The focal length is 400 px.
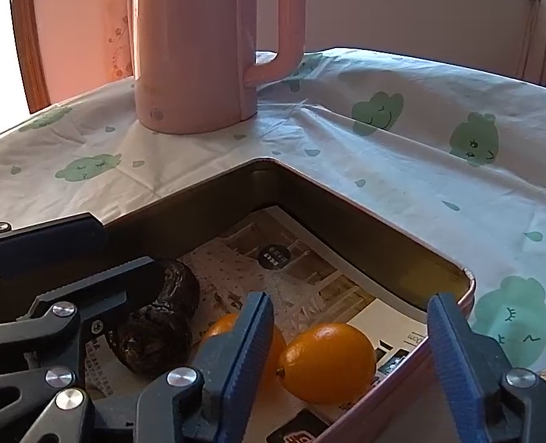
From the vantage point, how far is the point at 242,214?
0.831ft

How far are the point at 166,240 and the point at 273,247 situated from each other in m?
0.064

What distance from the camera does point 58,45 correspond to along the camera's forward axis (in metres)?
0.853

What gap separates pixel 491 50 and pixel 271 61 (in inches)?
72.20

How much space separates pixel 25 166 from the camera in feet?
1.115

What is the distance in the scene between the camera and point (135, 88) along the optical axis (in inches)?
15.68

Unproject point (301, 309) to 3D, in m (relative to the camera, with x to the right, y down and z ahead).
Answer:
(0.014, 0.046, 0.199)

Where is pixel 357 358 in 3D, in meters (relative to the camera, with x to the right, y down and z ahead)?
(0.031, 0.053, 0.143)

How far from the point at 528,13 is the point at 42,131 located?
233.9 centimetres

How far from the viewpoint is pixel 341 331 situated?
15.0cm

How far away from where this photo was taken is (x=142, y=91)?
1.261ft

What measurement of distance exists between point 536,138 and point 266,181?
225 millimetres

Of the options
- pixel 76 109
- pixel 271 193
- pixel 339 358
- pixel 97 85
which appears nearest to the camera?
pixel 339 358

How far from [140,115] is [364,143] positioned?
0.797ft

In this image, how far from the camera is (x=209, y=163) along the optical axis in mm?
330

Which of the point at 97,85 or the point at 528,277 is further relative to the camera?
the point at 97,85

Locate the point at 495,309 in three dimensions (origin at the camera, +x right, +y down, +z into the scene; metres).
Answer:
(0.115, 0.049, 0.181)

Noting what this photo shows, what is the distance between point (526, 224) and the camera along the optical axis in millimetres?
232

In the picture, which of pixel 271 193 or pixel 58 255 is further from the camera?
pixel 271 193

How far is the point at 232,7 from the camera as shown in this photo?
1.072 ft

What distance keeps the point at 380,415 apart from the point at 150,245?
15.2 cm

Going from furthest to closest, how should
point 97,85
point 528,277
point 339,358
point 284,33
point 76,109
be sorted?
1. point 97,85
2. point 76,109
3. point 284,33
4. point 528,277
5. point 339,358
